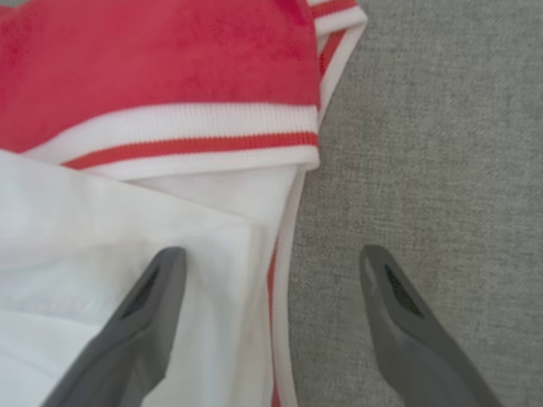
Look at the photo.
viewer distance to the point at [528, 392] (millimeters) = 104
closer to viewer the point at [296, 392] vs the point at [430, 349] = point at [430, 349]
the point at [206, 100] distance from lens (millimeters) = 105
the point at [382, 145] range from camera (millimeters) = 115
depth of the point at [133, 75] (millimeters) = 109
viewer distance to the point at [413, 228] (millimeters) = 112
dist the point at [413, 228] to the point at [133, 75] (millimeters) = 80
